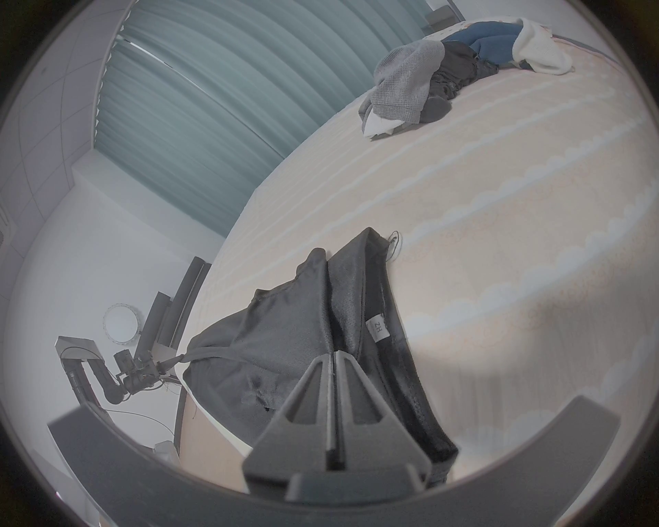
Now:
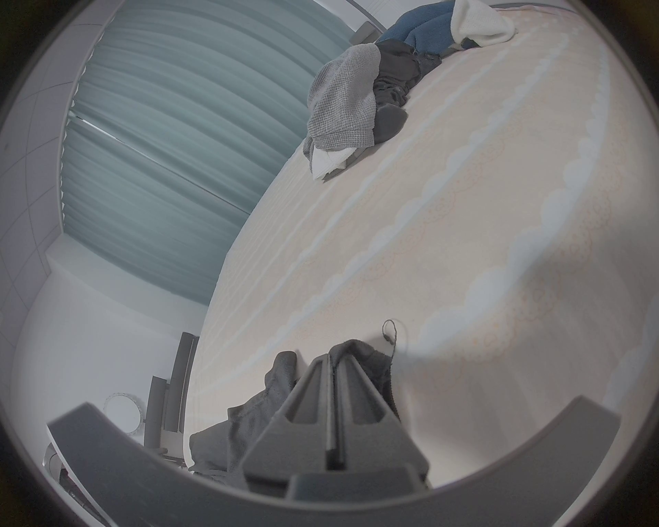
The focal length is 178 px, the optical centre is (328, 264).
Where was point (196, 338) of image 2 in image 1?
[206, 264]
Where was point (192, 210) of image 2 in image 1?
[229, 142]
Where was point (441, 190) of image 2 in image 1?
[450, 163]
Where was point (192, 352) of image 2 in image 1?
[200, 277]
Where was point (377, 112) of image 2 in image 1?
[427, 100]
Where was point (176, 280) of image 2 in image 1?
[199, 207]
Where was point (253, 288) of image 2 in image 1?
[289, 212]
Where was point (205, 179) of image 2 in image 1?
[248, 114]
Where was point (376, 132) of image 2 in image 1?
[422, 114]
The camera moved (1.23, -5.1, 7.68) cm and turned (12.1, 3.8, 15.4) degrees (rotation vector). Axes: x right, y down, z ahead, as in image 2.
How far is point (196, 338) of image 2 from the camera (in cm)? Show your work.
Match in image 1: (206, 264)
Lens distortion: too large to triangulate
Estimated depth: about 172.5 cm
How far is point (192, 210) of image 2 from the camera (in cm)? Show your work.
Match in image 1: (229, 142)
Lens distortion: too large to triangulate
Estimated depth: about 140.5 cm
